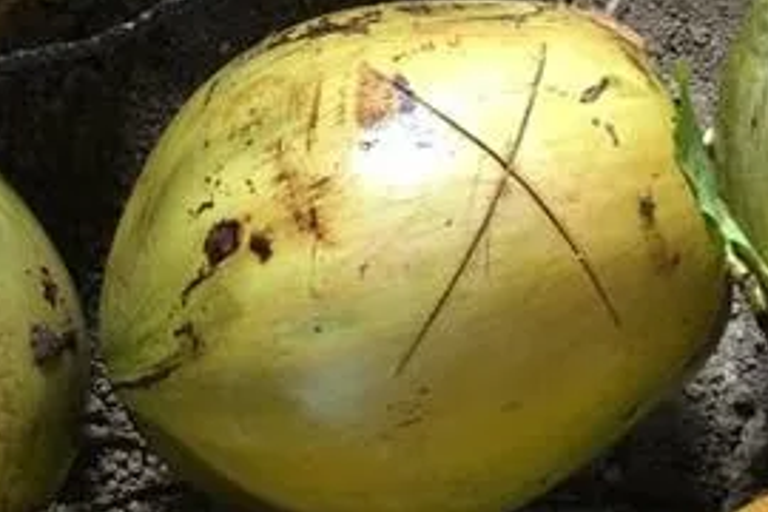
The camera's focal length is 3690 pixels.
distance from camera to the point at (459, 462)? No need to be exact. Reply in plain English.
In camera coordinates, the point at (459, 462) has a depth of 1157 mm.

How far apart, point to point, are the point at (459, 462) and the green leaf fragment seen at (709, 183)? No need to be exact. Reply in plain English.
Between the point at (459, 462) and the green leaf fragment seen at (709, 183), the distance is 118 mm.

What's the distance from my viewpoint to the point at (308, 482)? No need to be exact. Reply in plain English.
In camera coordinates, the point at (308, 482) has a depth of 1164 mm.

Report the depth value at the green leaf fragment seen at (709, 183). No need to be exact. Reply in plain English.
The distance from the camera to the green leaf fragment seen at (709, 183) comes out to 1160 mm.

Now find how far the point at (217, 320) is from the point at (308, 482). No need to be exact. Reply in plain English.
As the crow flies, the point at (308, 482) to the point at (217, 320) is 60 mm.

